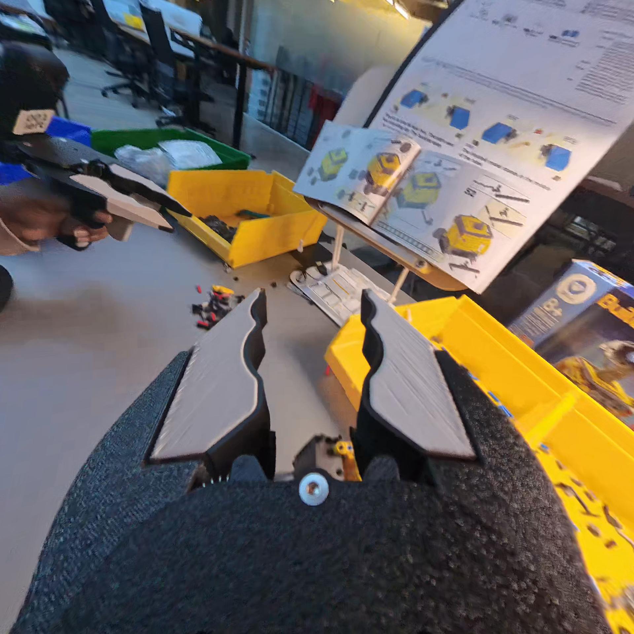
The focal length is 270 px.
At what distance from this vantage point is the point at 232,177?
61.3cm

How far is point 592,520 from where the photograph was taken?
0.341 meters

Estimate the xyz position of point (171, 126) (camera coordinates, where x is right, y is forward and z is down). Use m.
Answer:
(-1.840, 3.372, -2.417)

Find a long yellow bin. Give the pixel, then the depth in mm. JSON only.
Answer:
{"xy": [514, 377], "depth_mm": 433}

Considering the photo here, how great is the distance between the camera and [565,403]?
34.6cm

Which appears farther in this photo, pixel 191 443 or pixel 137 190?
pixel 137 190

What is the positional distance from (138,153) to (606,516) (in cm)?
96.0

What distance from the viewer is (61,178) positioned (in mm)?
268

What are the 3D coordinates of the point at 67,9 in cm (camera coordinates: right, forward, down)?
(-408.9, 436.6, -505.4)

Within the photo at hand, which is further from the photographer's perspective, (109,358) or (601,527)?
(601,527)

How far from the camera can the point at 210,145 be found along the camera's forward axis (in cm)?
75.2

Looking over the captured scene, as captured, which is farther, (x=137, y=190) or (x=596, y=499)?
(x=596, y=499)

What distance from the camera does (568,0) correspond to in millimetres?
341

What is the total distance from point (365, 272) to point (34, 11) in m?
2.861

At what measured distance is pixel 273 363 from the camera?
0.383 meters

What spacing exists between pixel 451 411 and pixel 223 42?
23.798 ft

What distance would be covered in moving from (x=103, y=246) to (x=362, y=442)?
0.554 metres

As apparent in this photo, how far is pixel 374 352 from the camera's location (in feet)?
0.341
